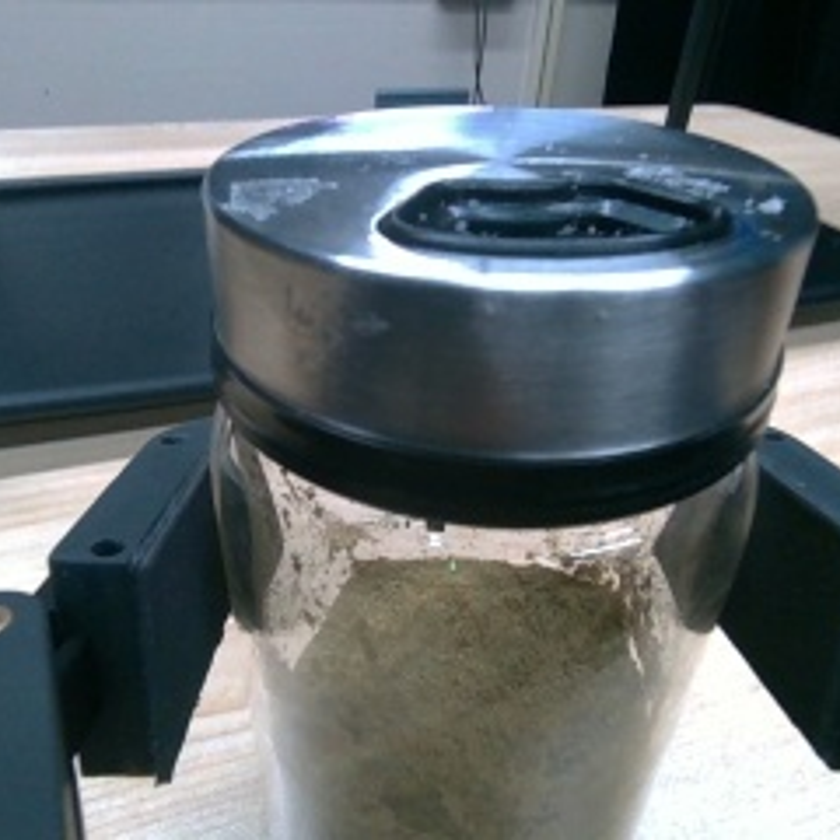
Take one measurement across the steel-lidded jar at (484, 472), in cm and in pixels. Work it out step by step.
Actual size ≈ 5.4 cm
Opposite edges: (215, 472), (754, 472)
Size in pixels = 754 − 215 = 539 px
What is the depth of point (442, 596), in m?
0.070
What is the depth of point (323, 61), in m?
1.538
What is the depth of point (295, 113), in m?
1.574
